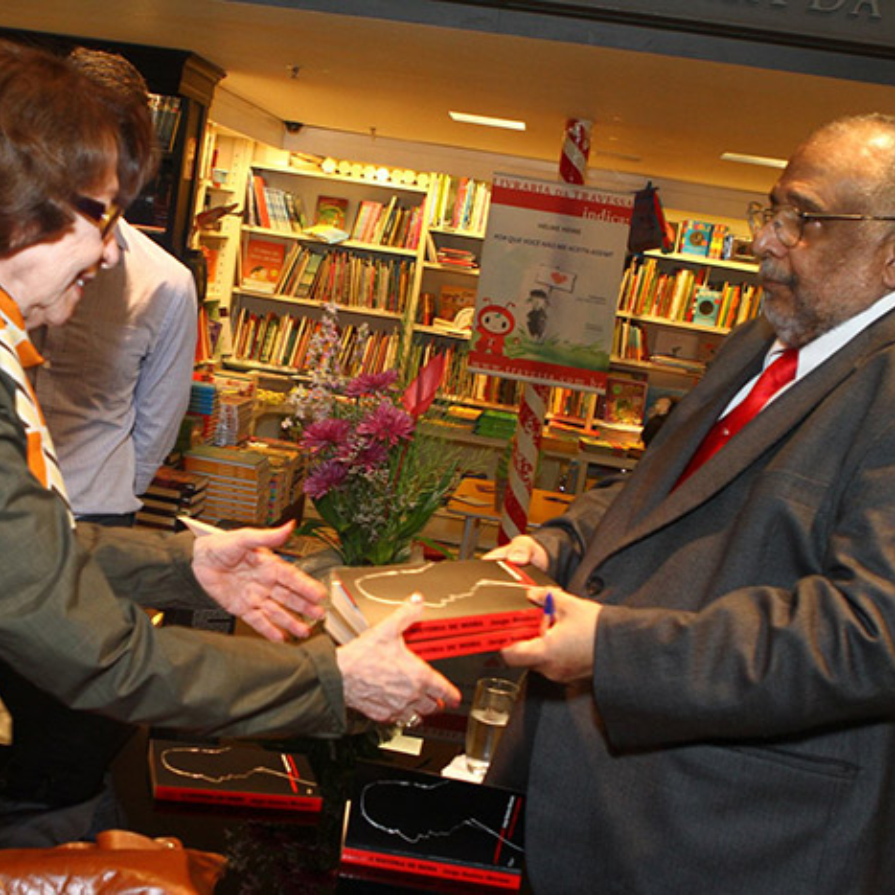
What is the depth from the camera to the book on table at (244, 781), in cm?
190.7
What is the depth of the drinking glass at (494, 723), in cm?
222.9
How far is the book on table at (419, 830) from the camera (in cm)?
175.1
